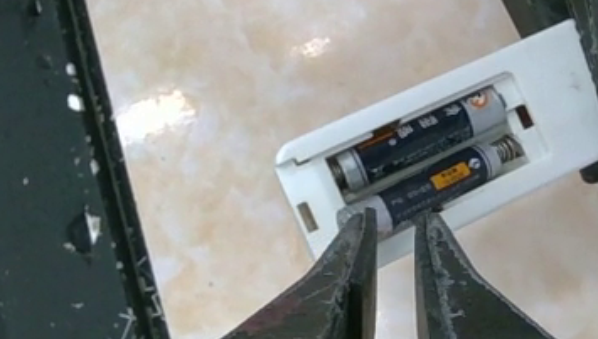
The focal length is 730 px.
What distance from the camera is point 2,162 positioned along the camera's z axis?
14.50 inches

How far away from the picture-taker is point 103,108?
37.0cm

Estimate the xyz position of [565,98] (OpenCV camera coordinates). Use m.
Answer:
(0.065, -0.017, 0.171)

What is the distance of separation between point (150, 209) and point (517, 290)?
0.171 m

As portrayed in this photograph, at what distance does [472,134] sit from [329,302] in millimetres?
86

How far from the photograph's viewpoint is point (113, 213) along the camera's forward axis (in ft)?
1.159

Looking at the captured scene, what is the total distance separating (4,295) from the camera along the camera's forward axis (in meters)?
0.350

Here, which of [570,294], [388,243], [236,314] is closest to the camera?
[388,243]

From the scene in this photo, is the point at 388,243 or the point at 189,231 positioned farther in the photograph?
the point at 189,231

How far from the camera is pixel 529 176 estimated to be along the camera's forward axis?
0.558 feet

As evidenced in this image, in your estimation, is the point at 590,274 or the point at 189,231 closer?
the point at 590,274

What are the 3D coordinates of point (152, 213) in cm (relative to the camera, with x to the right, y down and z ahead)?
(-6.5, 2.0, 35.1)

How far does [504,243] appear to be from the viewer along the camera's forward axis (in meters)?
0.316

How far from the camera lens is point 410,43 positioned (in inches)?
13.78

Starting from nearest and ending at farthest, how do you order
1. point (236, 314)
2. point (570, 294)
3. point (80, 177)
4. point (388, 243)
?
1. point (388, 243)
2. point (570, 294)
3. point (236, 314)
4. point (80, 177)

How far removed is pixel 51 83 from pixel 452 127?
0.260m

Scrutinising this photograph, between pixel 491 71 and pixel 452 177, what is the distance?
0.028 metres

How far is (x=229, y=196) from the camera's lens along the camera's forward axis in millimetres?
346

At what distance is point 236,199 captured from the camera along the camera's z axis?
0.345 metres

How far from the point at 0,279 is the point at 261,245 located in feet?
0.387

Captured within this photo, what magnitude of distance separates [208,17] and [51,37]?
7.9cm

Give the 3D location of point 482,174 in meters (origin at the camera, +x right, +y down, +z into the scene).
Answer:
(0.044, 0.001, 0.170)

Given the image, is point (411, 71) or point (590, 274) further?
point (411, 71)
